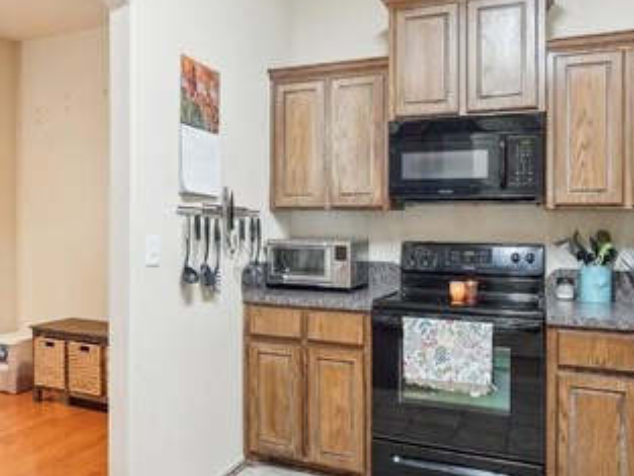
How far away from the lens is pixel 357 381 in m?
2.57

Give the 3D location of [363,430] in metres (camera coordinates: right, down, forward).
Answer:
(0.23, 0.93, 2.57)

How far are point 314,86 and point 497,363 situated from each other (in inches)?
69.4

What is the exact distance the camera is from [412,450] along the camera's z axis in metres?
2.44

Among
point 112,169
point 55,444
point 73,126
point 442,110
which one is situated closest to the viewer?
point 112,169

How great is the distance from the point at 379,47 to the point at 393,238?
1.17 m

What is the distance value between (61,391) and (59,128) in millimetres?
2046

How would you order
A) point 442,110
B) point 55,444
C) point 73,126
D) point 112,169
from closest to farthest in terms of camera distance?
point 112,169
point 442,110
point 55,444
point 73,126

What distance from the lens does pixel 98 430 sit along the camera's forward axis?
3350 millimetres

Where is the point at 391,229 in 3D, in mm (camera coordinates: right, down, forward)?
(449, -51, 3154)

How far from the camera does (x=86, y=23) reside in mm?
4015

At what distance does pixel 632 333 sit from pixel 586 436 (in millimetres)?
472

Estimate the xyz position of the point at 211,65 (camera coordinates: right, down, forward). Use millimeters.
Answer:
(-505, -830, 2537)

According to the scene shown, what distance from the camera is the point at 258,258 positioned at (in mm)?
2966

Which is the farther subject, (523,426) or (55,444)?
(55,444)

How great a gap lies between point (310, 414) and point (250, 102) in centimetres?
168

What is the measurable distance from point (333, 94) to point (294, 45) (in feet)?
2.23

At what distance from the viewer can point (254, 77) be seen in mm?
2930

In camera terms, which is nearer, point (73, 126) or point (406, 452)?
point (406, 452)

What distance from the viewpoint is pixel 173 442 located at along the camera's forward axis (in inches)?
91.3

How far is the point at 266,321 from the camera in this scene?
109 inches

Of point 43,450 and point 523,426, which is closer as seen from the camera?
point 523,426

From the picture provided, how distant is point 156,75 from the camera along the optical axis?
2.16 meters
